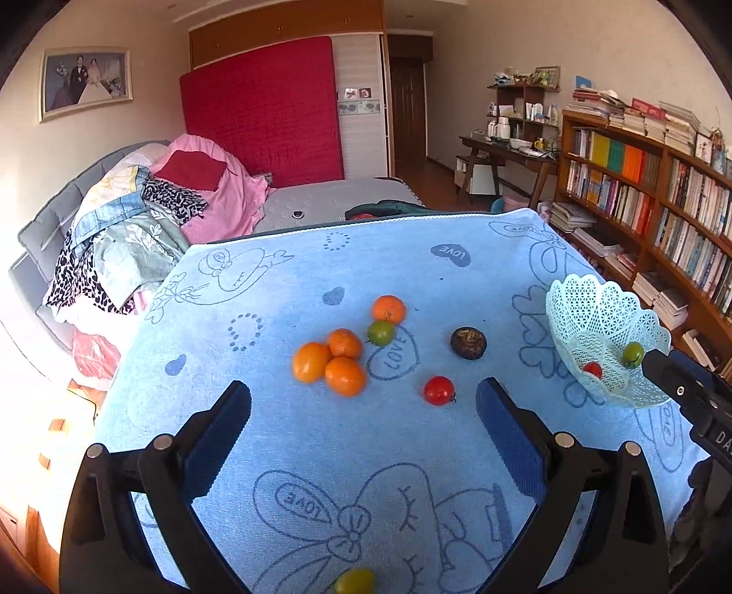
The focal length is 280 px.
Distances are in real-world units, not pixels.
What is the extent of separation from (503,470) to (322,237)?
1.580ft

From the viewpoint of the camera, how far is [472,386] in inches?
10.59

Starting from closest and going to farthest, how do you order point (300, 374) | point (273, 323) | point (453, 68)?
point (300, 374) < point (273, 323) < point (453, 68)

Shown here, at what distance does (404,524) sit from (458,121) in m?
4.357

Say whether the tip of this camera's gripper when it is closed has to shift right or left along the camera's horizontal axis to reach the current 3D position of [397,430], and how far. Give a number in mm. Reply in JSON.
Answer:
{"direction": "right", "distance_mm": 32}

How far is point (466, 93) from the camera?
110.32 inches

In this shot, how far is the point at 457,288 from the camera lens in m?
0.389

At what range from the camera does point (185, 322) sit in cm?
35.3

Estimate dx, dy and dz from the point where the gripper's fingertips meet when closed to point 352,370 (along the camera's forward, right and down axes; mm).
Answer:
(130, -10, 30)

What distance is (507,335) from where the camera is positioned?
315 millimetres

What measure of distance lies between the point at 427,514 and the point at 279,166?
3.190 meters

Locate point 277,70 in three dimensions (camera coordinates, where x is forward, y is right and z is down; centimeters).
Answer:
(212.3, -90.2, -244.9)

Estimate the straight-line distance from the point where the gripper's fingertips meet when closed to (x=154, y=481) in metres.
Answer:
0.101

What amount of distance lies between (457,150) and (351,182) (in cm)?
236.5

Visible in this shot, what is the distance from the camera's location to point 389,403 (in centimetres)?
26.4

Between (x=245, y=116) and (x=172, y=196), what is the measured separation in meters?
2.061

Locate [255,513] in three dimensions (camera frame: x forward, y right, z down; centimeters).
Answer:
(17.5, -9.0, 17.9)

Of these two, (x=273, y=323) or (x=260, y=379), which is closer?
(x=260, y=379)

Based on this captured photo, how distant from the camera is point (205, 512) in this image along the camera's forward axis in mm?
166

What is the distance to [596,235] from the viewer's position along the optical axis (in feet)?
4.148

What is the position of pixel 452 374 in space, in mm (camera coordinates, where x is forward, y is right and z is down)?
(283, 95, 78)

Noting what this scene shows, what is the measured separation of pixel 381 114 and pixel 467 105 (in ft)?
3.989

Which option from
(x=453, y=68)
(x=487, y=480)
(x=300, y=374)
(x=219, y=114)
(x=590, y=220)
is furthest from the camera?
(x=453, y=68)

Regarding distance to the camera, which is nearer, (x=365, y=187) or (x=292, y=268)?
(x=292, y=268)

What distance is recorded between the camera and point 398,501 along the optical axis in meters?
0.188

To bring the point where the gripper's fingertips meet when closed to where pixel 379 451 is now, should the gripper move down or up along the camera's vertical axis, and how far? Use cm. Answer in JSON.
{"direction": "down", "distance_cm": 9.9}

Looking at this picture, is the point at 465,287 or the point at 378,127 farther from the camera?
the point at 378,127
